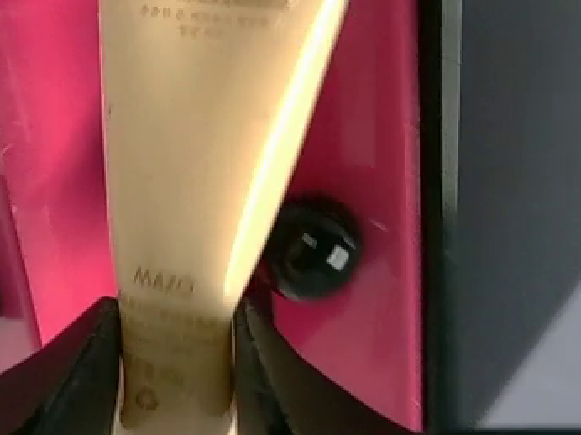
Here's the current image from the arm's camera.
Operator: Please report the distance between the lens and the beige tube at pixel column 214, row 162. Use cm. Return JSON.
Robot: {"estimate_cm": 11.9}
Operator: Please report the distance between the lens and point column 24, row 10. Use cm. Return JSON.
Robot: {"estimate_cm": 17.4}
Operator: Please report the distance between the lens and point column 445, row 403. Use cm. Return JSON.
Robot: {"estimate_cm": 19.7}
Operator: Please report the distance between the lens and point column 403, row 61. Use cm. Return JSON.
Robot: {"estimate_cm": 16.3}
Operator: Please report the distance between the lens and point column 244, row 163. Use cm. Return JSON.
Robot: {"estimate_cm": 11.9}
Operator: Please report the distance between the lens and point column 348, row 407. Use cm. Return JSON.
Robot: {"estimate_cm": 8.6}
